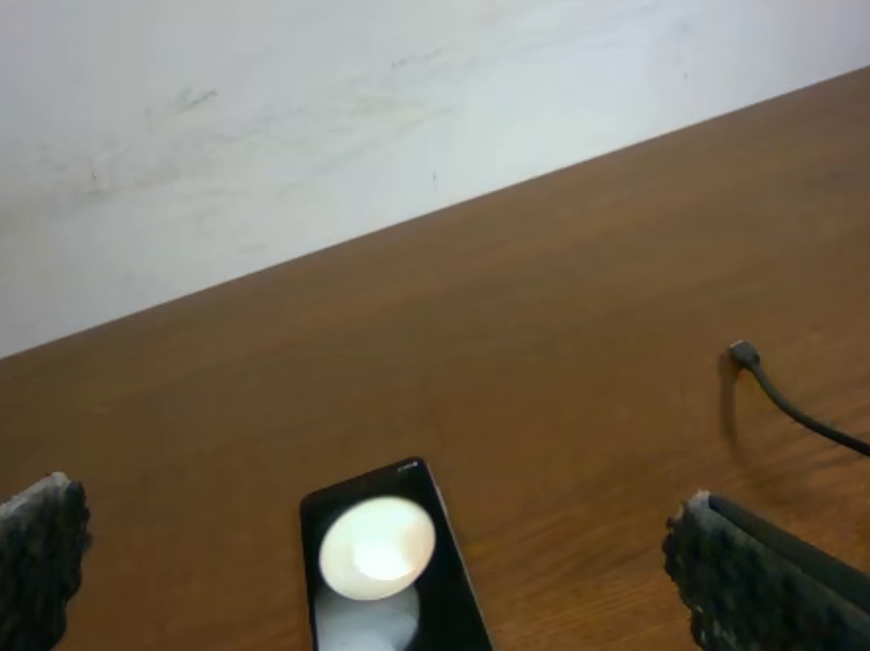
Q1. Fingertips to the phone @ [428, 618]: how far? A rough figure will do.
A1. About 0.20 metres

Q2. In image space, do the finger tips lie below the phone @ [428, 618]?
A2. No

